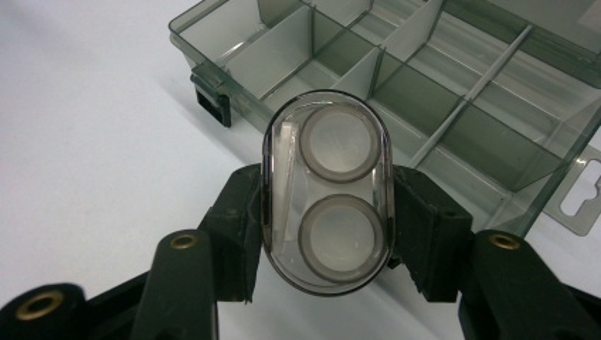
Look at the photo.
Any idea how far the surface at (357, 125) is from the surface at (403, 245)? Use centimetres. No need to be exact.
3cm
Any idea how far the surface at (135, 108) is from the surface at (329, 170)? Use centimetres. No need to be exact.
17cm
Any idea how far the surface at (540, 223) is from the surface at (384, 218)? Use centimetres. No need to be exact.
13cm
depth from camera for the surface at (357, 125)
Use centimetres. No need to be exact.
8cm
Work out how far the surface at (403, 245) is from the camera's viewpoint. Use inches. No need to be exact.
3in
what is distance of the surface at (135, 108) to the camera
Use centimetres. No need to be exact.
20cm
